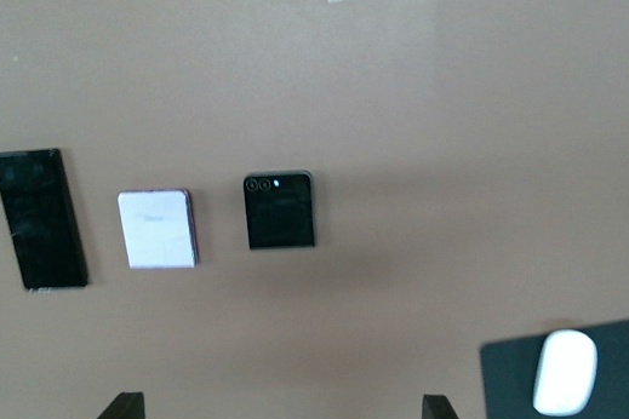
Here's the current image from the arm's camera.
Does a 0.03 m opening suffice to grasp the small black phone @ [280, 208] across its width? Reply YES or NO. NO
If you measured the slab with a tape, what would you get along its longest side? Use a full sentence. The true length of the slab, not its pixel size, is 0.157 m.
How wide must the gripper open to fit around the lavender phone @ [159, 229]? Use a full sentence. Measured across, the lavender phone @ [159, 229] comes to 0.078 m.
